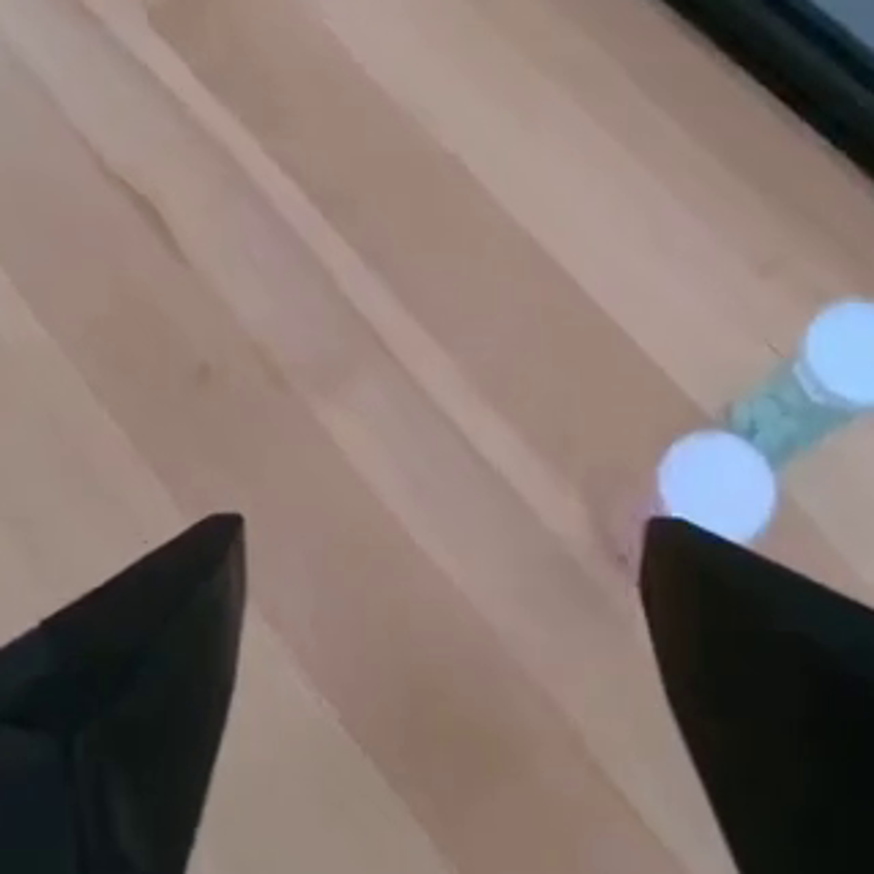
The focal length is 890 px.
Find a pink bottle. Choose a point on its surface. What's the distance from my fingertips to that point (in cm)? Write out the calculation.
Where the fingertips would meet: pixel (452, 571), depth: about 10.9 cm
Pink bottle: pixel (714, 487), depth: about 20.1 cm
Ahead = object depth - fingertip depth = 20.1 - 10.9 = 9.2 cm
Right of the fingertips: about 6.9 cm
Down from the fingertips: about -0.3 cm
Straight-line distance = sqrt(ahead^2 + right^2 + down^2) = sqrt(9.2^2 + 6.9^2 + (-0.3)^2) = 11.5 cm
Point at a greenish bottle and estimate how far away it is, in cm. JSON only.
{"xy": [831, 383], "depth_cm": 20.9}
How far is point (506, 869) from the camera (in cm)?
23.5
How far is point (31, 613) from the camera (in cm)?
26.2
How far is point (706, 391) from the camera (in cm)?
27.3
